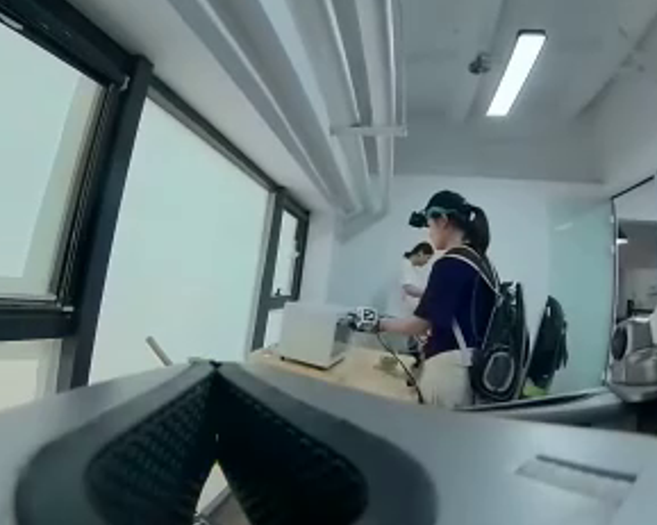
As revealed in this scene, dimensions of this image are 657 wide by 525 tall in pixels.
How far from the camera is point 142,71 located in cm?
90.3

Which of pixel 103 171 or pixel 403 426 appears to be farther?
pixel 103 171

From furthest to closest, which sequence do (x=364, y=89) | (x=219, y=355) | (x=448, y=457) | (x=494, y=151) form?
1. (x=494, y=151)
2. (x=219, y=355)
3. (x=364, y=89)
4. (x=448, y=457)

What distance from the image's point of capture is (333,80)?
1435mm

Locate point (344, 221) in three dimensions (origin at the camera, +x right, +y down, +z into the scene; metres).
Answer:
(0.208, -0.506, 4.387)

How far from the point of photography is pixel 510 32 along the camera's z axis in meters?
2.66

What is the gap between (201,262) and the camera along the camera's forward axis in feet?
5.42

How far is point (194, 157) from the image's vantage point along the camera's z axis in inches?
57.28

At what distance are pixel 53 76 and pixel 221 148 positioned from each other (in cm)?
100.4

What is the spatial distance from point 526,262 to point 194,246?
13.098 feet

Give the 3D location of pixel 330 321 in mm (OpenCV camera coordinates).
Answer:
(14, 266, 1599)

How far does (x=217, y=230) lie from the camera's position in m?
1.78

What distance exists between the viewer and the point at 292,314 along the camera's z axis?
165.1 cm

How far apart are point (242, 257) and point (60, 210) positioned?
141.1cm

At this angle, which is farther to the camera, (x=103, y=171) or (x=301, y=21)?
(x=301, y=21)

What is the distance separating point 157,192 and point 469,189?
13.182 ft

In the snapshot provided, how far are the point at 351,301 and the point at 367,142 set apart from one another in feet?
7.41

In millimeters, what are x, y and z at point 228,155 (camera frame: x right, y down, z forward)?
(-527, -580, 1746)

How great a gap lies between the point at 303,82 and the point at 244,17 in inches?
20.05

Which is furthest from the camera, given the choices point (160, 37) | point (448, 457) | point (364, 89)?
point (364, 89)

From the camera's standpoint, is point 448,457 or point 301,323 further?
point 301,323

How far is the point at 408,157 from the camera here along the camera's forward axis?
4457 mm

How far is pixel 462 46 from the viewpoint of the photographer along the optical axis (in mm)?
2948
